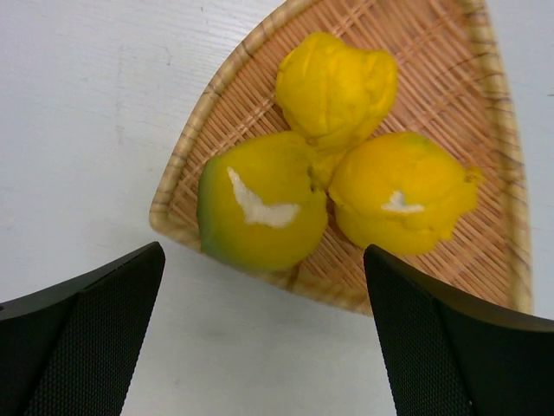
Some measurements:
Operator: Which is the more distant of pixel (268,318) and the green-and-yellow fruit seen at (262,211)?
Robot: pixel (268,318)
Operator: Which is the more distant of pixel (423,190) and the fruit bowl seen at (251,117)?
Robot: the fruit bowl seen at (251,117)
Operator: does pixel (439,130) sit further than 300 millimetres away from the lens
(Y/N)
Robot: N
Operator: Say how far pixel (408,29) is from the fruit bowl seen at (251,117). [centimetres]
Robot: 10.5 centimetres
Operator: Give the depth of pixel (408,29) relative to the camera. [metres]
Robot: 0.195 metres
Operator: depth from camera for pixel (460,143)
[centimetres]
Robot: 20.5 centimetres
